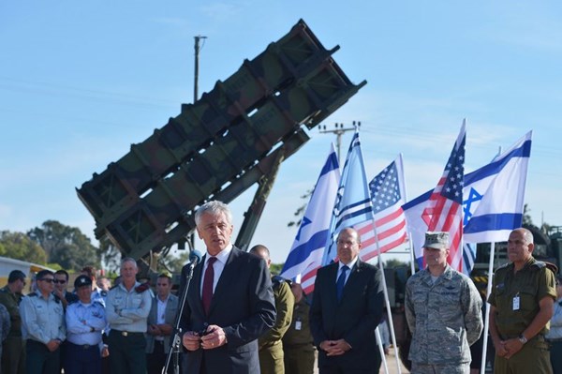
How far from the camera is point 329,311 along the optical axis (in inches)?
314

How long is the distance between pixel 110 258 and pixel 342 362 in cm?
4589

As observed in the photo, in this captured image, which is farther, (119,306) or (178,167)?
(178,167)

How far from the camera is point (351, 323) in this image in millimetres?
7840

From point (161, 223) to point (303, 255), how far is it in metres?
7.85

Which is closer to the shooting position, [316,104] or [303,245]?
[303,245]

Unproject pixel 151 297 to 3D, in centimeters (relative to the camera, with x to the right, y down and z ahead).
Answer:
(-159, 135, 1095)

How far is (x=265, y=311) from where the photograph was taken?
5.64 m

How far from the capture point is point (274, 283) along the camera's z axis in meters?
9.62

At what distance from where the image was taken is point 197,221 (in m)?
5.71

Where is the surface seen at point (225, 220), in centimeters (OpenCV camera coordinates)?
(-35, 21, 565)

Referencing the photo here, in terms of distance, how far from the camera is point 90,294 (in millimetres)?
11141

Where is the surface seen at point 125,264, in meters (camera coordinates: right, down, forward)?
(-1.89, 0.94, 10.84)

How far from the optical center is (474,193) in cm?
1012

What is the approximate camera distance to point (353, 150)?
1009 centimetres

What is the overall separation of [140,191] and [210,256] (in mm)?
12612

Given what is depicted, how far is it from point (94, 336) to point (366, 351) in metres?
4.49

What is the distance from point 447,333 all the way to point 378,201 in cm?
368

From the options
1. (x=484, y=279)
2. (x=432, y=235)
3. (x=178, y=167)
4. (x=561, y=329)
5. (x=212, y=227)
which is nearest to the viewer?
(x=212, y=227)

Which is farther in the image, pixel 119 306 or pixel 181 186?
pixel 181 186

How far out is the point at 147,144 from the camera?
59.2ft

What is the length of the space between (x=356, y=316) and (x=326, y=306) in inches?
12.0

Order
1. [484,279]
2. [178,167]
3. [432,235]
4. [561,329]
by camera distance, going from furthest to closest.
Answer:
[178,167], [484,279], [561,329], [432,235]
